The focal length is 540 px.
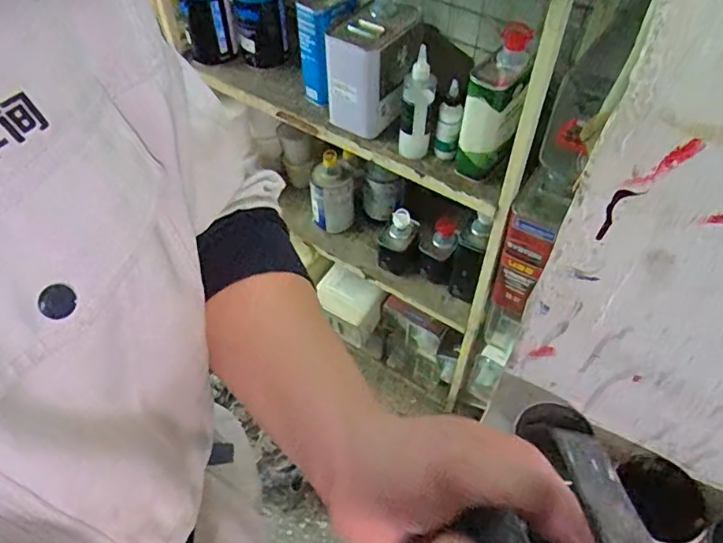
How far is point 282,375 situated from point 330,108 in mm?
629

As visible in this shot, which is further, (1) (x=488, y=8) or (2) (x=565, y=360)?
(1) (x=488, y=8)

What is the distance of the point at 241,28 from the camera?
889 mm

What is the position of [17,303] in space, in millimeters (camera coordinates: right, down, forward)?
(-130, 12, 205)

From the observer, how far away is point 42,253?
0.211 metres

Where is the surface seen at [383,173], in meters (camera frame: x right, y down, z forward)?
(0.043, -0.193, 1.063)

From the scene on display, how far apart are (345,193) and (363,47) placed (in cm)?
42.6

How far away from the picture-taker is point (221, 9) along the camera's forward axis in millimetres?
893

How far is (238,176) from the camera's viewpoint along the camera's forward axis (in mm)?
341

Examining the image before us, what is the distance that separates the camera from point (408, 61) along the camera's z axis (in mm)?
715

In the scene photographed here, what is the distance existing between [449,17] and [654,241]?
21.75 inches

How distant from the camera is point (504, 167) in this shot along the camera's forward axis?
78.0cm

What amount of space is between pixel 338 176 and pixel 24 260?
0.903m

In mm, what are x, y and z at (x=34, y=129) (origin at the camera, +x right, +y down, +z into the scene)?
(-123, -53, 203)

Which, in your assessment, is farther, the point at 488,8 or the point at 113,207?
the point at 488,8

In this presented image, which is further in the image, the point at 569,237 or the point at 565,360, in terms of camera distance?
the point at 565,360

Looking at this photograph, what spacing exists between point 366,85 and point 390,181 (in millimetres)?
315

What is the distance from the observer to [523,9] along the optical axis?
0.557 meters

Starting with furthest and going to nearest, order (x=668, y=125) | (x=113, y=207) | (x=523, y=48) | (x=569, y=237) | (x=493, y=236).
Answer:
1. (x=493, y=236)
2. (x=523, y=48)
3. (x=569, y=237)
4. (x=668, y=125)
5. (x=113, y=207)

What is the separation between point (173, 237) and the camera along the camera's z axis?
28.2cm

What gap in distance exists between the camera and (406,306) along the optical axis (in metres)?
1.249

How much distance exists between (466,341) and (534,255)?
348 millimetres

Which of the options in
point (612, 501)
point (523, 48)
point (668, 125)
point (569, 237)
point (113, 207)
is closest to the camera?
point (612, 501)
